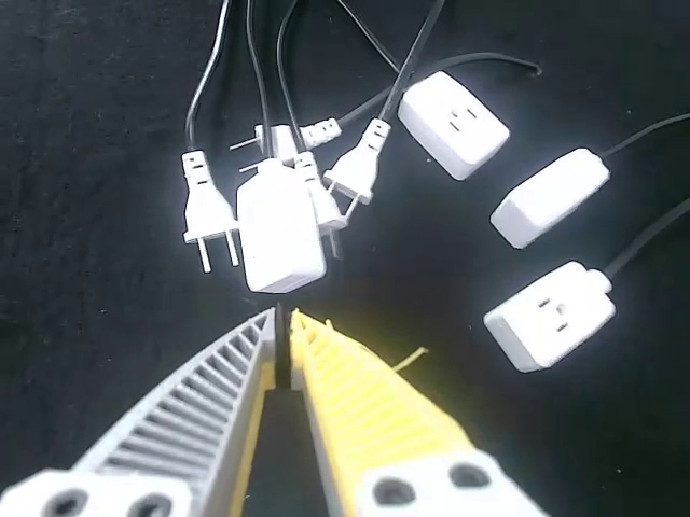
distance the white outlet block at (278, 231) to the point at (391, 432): 12.2cm
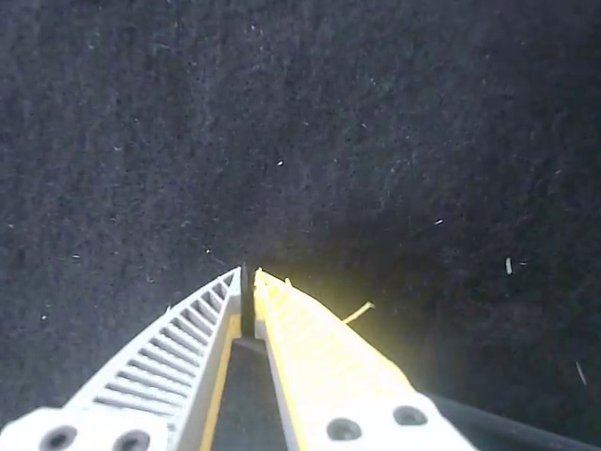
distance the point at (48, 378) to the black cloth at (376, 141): 12.0cm
